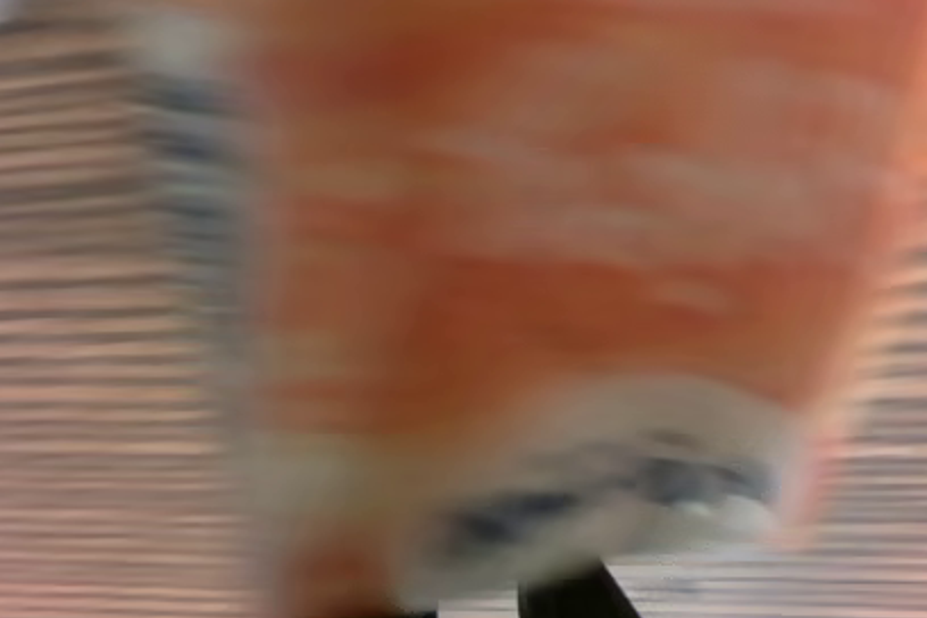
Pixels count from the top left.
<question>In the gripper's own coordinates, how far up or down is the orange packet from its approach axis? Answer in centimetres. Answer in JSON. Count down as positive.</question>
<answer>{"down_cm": -5.9}</answer>
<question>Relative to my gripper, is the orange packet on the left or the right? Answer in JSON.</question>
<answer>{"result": "right"}</answer>
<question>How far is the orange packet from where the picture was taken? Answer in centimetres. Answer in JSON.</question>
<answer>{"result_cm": 7.3}</answer>
